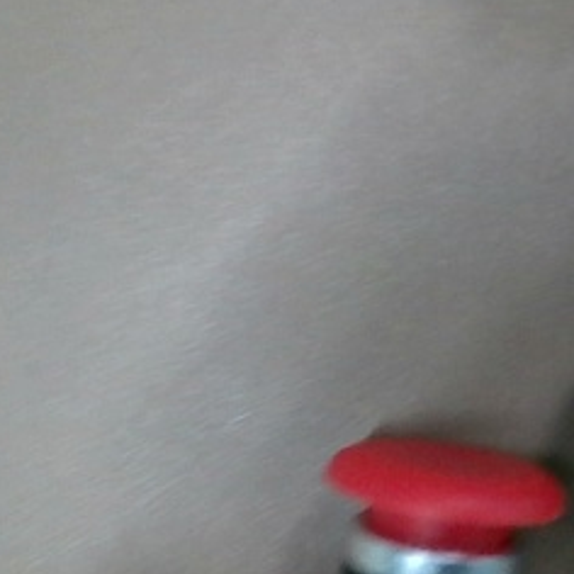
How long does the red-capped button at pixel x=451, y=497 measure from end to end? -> 1.5 inches
